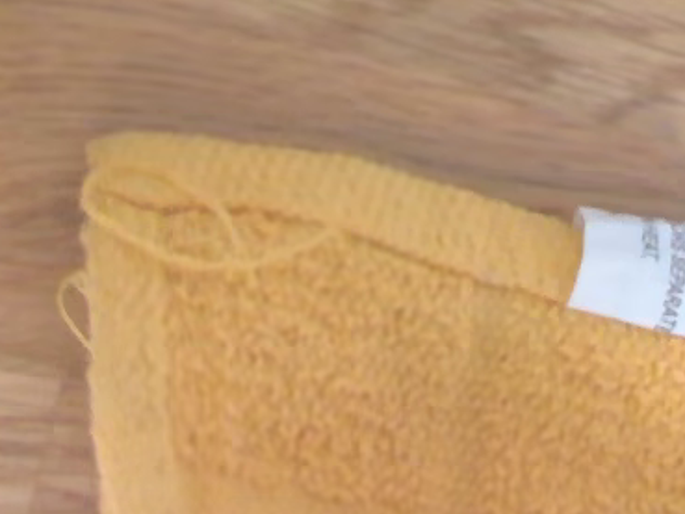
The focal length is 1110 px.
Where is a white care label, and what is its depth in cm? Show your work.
Pixel: (650, 277)
Endpoints: (645, 327), (661, 219)
Apparent size = √((661 - 645)² + (327 - 219)²) = 109 px
Real size ≈ 1.5 cm
Depth = focal length × real size / apparent size = 1110 × 1.5 / 109 = 15.3 cm
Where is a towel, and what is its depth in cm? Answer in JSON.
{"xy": [463, 459], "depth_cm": 15.0}
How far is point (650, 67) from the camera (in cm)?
16.8
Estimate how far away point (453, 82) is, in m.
0.16
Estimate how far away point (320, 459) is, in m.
0.14
